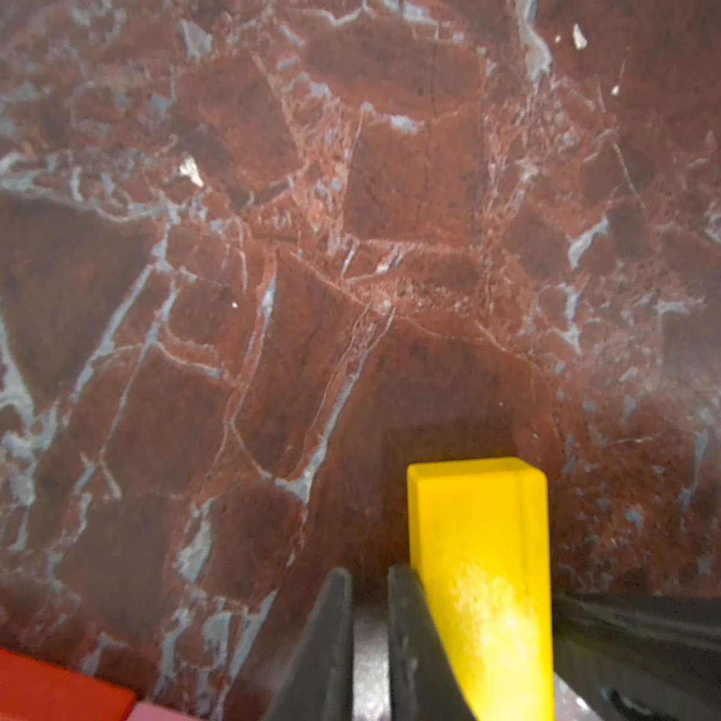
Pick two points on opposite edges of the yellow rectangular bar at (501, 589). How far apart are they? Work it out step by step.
True size ≈ 2.8 cm
Edge pixels: (425, 593), (549, 588)
Size in pixels = √((549 - 425)² + (593 - 588)²) = 124 px
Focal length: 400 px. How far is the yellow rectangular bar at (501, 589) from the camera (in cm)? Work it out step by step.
Distance = focal length × true size / size in pixels = 400 × 2.8 / 124 = 9.0 cm
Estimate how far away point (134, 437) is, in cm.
9.5
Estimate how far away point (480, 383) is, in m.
0.102
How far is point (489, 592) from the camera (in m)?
0.087
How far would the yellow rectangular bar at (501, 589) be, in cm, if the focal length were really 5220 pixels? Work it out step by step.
Distance = focal length × true size / size in pixels = 5220 × 2.8 / 124 = 117.9 cm
